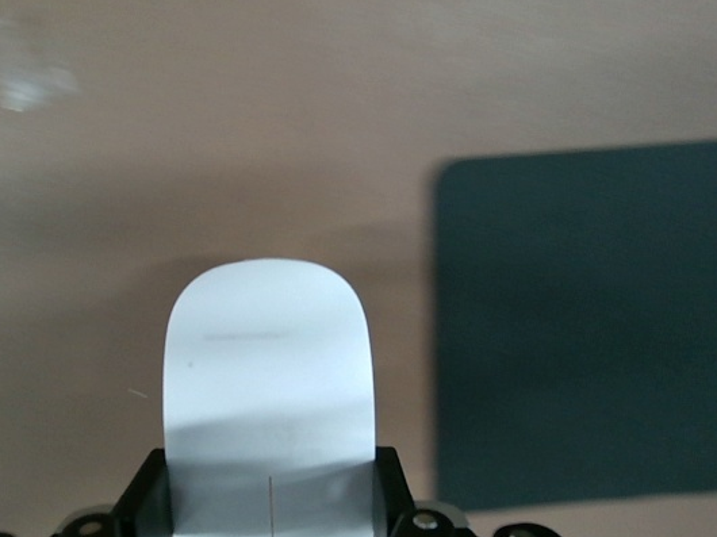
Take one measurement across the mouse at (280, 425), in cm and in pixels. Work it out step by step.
Real size ≈ 5.9 cm
Edge pixels: (163, 425), (375, 425)
Apparent size = 375 - 163 = 212 px
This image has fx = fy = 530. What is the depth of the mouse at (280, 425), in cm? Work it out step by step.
Distance = focal length · real size / apparent size = 530 · 5.9 / 212 = 14.8 cm
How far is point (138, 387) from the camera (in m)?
0.218
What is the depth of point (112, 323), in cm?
21.0
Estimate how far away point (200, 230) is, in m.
0.202
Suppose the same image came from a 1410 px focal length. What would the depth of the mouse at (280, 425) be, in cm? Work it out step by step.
Distance = focal length · real size / apparent size = 1410 · 5.9 / 212 = 39.2 cm
